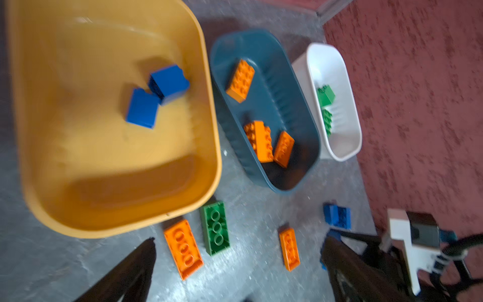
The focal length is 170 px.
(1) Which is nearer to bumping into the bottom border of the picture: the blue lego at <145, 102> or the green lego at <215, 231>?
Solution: The green lego.
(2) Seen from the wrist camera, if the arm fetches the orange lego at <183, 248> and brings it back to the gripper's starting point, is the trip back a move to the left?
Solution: No.
